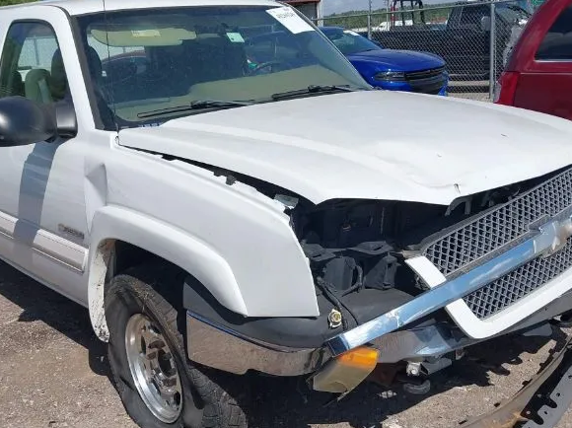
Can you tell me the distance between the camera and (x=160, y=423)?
131 inches

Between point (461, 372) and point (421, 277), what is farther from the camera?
point (461, 372)

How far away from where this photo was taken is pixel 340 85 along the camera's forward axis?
413 centimetres

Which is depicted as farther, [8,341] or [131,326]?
[8,341]

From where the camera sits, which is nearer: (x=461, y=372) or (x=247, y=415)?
(x=247, y=415)

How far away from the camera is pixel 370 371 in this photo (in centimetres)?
247

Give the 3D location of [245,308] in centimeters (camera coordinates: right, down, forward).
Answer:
(-15, 33, 258)

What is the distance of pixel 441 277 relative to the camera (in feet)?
8.42

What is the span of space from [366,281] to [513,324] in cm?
59

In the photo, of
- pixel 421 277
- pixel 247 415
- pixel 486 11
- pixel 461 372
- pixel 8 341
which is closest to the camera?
pixel 421 277

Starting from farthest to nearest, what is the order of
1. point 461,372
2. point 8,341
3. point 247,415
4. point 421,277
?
1. point 8,341
2. point 461,372
3. point 247,415
4. point 421,277

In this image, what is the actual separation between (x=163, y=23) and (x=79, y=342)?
6.55ft

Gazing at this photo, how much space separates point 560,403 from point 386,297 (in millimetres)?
1018

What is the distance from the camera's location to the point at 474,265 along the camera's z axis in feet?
8.76

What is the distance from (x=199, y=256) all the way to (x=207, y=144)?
0.50m

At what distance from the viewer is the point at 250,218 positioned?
2.55 metres

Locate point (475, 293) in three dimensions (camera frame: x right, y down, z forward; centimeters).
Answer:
(69, 29, 270)

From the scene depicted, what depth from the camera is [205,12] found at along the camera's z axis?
405 centimetres

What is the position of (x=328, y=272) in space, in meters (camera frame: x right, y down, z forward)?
(0.15, 0.21, 2.60)

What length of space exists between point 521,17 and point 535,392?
41.7ft

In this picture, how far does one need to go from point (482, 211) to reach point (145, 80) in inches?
69.9

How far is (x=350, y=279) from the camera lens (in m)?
2.62

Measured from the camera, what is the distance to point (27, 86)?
3925 mm
